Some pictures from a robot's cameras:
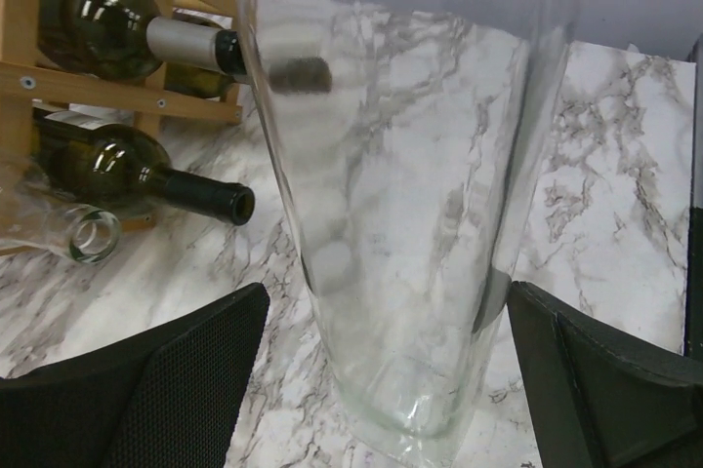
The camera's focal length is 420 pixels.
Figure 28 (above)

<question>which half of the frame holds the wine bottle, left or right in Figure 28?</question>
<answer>left</answer>
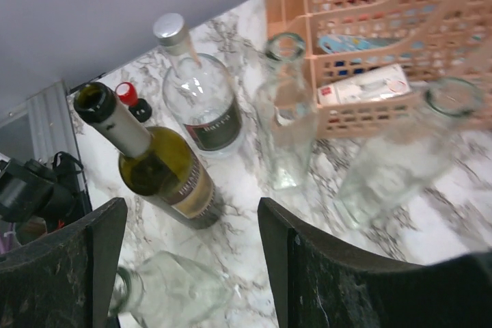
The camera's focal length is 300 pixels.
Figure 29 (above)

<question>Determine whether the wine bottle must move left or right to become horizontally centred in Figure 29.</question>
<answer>right</answer>
